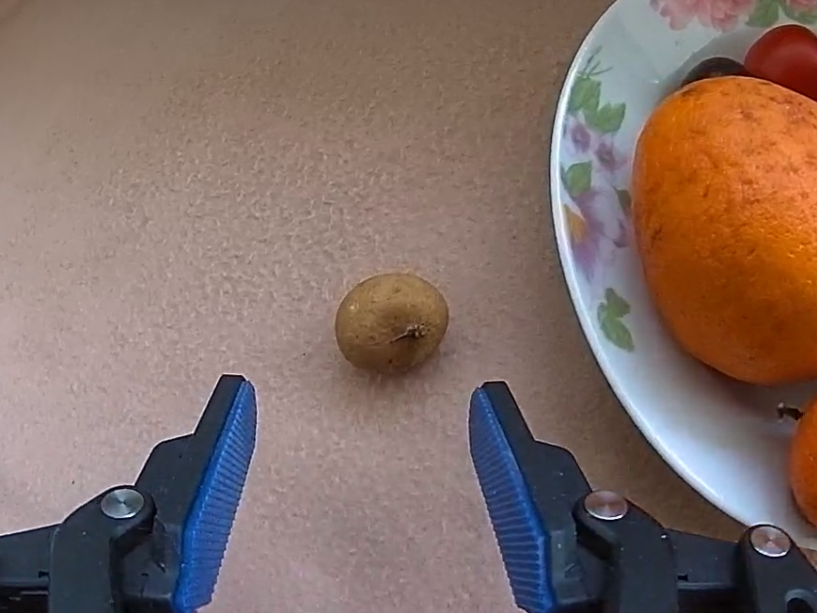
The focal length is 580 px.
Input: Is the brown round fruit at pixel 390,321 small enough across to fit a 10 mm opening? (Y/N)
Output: N
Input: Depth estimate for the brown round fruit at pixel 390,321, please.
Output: 132 mm
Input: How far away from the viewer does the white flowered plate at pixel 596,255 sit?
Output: 119 mm
